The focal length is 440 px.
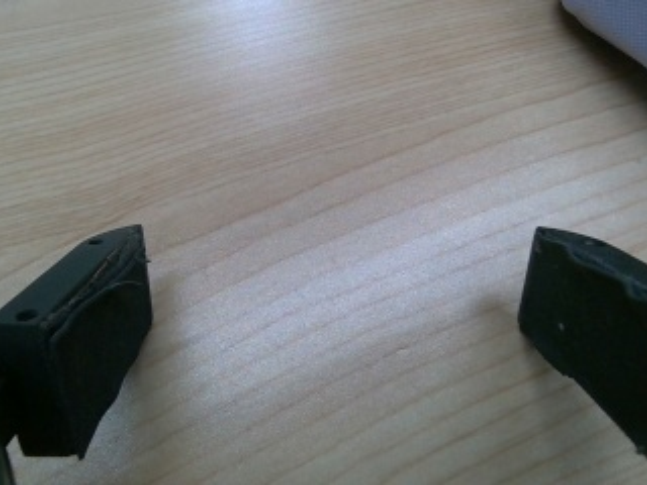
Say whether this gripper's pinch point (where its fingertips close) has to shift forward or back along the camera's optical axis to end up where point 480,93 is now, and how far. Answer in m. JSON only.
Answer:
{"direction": "forward", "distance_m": 0.019}

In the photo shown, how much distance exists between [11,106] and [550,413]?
0.161 metres

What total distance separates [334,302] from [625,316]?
55 mm

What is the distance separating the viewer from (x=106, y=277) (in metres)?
0.072

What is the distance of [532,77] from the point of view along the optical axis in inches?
5.38

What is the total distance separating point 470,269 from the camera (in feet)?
0.353

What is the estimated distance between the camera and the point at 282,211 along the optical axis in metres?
0.112

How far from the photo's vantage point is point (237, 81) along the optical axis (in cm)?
13.0

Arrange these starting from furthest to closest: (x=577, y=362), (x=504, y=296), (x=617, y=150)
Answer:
(x=617, y=150), (x=504, y=296), (x=577, y=362)

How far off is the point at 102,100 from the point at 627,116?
0.152 meters

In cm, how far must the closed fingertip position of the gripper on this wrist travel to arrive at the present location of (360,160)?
3.2

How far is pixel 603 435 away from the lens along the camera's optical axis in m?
0.093

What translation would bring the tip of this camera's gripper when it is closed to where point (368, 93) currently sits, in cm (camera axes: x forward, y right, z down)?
(1.7, 1.2, -5.1)

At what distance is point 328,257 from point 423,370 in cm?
3.3

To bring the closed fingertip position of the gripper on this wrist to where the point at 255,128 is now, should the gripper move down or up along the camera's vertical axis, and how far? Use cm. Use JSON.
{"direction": "up", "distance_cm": 4.0}

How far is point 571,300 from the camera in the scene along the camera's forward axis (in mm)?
74

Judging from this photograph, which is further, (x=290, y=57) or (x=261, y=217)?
(x=290, y=57)

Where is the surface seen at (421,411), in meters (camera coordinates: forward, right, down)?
(0.093, 0.020, 0.035)

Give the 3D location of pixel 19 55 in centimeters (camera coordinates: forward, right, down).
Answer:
(13.1, -9.6, -5.9)

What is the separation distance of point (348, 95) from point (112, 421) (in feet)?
0.341

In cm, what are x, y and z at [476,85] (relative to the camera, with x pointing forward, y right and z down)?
(13.4, 4.5, -4.7)

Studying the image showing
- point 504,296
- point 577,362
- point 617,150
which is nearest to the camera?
point 577,362

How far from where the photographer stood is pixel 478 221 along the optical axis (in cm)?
11.4

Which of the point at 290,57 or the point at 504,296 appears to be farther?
the point at 290,57

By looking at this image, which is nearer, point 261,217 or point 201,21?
point 261,217

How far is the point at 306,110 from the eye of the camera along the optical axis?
0.127 metres

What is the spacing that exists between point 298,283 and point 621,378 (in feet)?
0.205
